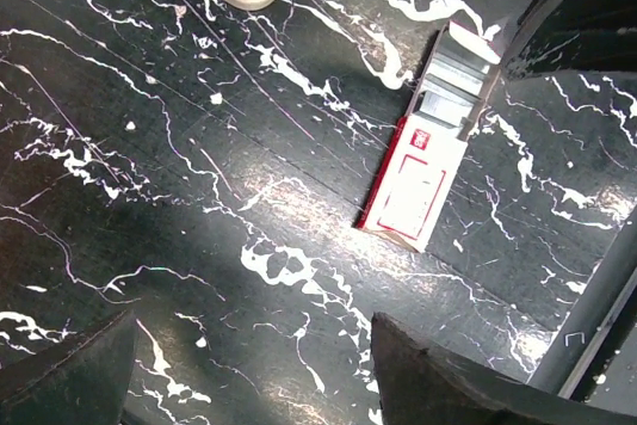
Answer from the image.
Width-wise, the red-and-white box @ (410, 190) comes in at 4 centimeters.
The longest side of the red-and-white box @ (410, 190) is approximately 7 centimeters.
